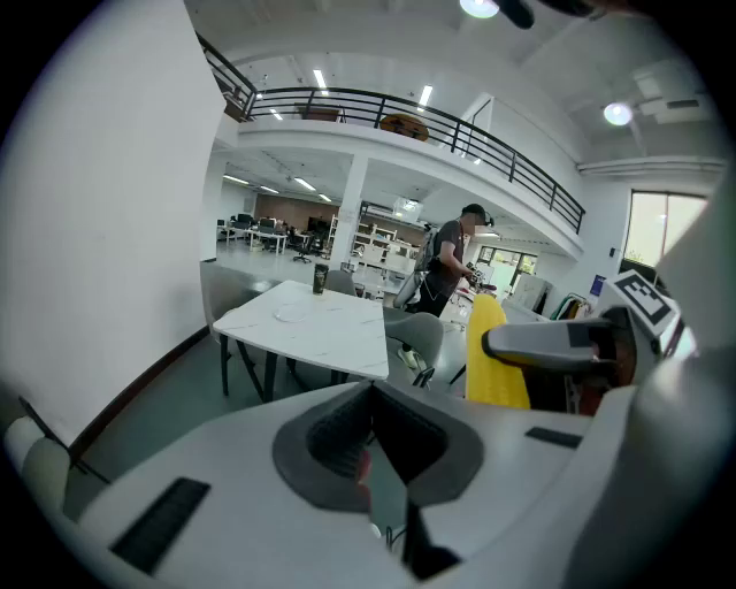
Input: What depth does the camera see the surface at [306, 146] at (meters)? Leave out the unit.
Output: 2.15
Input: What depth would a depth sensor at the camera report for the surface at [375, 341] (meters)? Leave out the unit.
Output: 0.75
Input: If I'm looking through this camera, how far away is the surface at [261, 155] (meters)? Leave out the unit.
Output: 2.75
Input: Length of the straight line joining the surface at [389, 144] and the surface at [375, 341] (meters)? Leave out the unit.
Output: 2.85
